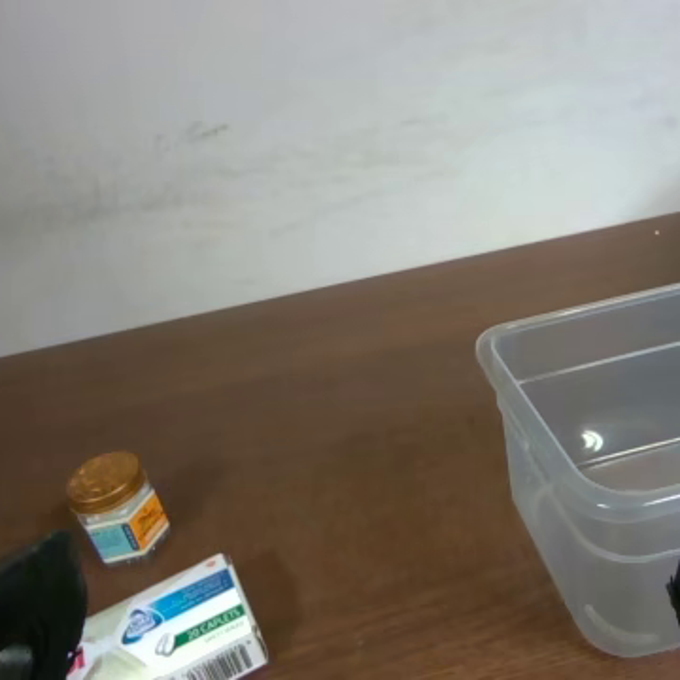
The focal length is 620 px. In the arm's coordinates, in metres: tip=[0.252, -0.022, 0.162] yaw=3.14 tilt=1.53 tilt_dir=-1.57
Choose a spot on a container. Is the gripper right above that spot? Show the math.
Container: at (675, 388)
Where the gripper would land: below the picture
Offset right in the picture ≈ 0.142 m
Offset up in the picture ≈ 0.214 m
Picture right, in the arm's axes = (cos(yaw), sin(yaw)) = (cos(3.14), sin(3.14)) = (-1.000, 0.002)
Picture up, in the arm's axes = (-sin(yaw), cos(yaw)) = (-0.002, -1.000)
Move = offset right * picture right + offset up * picture up = 0.142 * (-1.000, 0.002) + 0.214 * (-0.002, -1.000) = (-0.142, -0.214) m
Goal = tip + move = (0.252, -0.022) + (-0.142, -0.214) = (0.110, -0.236) m
Distance to move = sqrt((-0.142)^2 + (-0.214)^2) = 0.257 m
Lined up (within 0.02 m)? 0.257 >= 0.02, so no
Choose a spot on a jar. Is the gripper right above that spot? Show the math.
Jar: at (112, 497)
Where the gripper would land: below the picture
Offset right in the picture ≈ -0.160 m
Offset up in the picture ≈ 0.169 m
Picture right, in the arm's axes = (cos(yaw), sin(yaw)) = (cos(3.14), sin(3.14)) = (-1.000, 0.002)
Picture up, in the arm's axes = (-sin(yaw), cos(yaw)) = (-0.002, -1.000)
Move = offset right * picture right + offset up * picture up = -0.160 * (-1.000, 0.002) + 0.169 * (-0.002, -1.000) = (0.160, -0.169) m
Goal = tip + move = (0.252, -0.022) + (0.160, -0.169) = (0.412, -0.191) m
Distance to move = sqrt(0.160^2 + (-0.169)^2) = 0.233 m
Lined up (within 0.02 m)? 0.233 >= 0.02, so no
